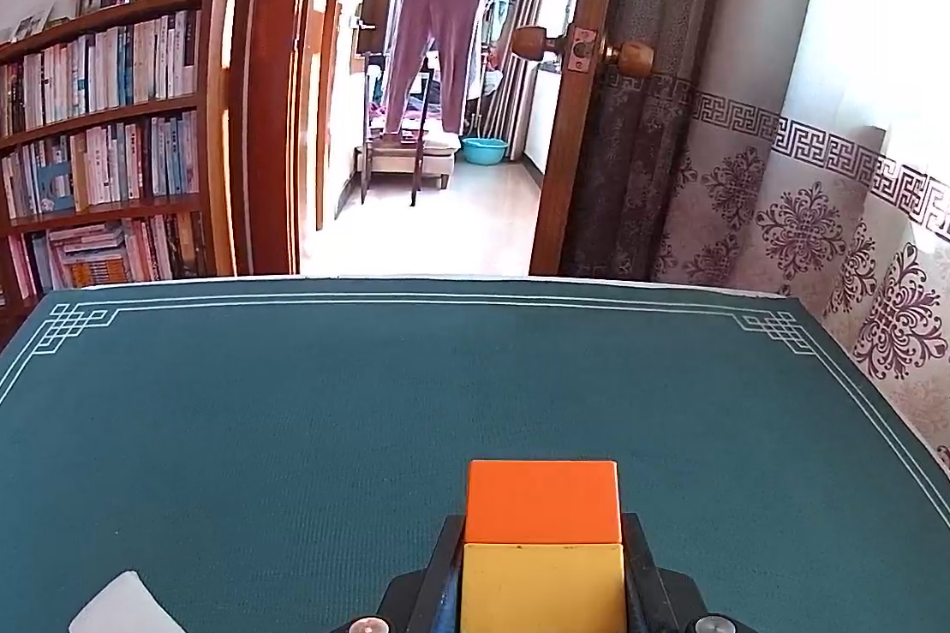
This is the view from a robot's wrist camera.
Along the viewing direction, how far away is the yellow brick located at [522, 592]?
A. 96 mm B. 67 mm C. 47 mm
A
Could you tell me how long the orange brick located at [516, 499] is in the real world?
A. 95 mm B. 31 mm C. 66 mm D. 45 mm
B
Estimate the distance between the camera and the orange brick located at [516, 499].
A. 10 mm B. 49 mm C. 23 mm D. 107 mm
D
